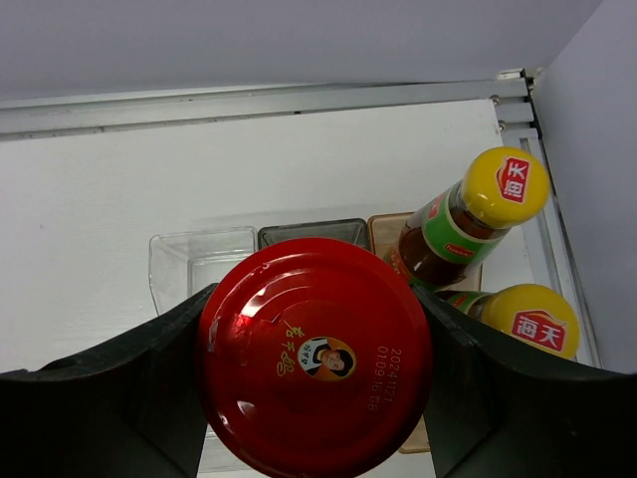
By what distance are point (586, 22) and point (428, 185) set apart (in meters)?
0.20

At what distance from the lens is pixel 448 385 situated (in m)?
0.10

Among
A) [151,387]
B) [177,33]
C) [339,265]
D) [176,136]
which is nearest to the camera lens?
[151,387]

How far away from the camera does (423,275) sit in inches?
9.45

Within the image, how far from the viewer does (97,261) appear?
34.8 cm

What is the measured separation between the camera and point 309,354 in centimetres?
10.3

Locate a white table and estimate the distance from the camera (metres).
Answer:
(80, 199), 0.363 metres

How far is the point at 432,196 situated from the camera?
360 millimetres

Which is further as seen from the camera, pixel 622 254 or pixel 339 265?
pixel 622 254

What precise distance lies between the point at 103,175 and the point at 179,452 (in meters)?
0.34

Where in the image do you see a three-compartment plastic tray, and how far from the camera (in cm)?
(197, 267), 34.4 cm

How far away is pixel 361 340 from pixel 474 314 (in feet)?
0.27

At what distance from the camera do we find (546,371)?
2.67 inches

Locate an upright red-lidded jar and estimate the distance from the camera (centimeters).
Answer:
[317,349], 10.3 centimeters

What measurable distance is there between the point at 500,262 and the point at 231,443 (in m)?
0.31

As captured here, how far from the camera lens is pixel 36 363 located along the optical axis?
0.33 metres

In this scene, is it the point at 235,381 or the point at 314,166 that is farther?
the point at 314,166

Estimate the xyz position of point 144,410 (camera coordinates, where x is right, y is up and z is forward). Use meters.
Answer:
(-0.036, -0.036, 0.082)

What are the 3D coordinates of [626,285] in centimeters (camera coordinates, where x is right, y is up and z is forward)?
(26.0, -4.0, 32.3)

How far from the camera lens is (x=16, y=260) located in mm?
349
